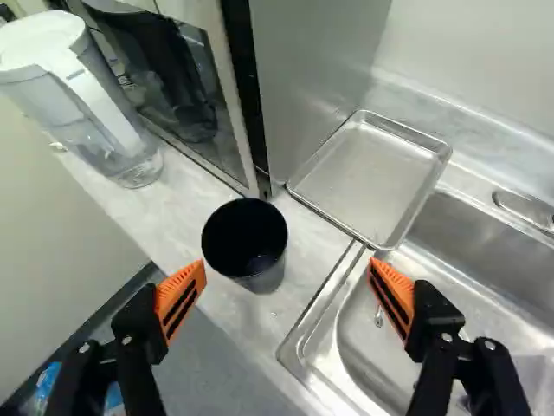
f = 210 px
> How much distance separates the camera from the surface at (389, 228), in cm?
Close to 38.8 centimeters.
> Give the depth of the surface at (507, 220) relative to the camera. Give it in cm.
Roughly 39.9 centimeters from the viewpoint.
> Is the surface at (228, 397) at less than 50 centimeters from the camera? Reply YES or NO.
NO
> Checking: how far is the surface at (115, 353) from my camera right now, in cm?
I'd estimate 9.9 centimeters.
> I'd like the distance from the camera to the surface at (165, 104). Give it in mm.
I'd say 332 millimeters.
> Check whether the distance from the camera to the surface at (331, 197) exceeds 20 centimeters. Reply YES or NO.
YES
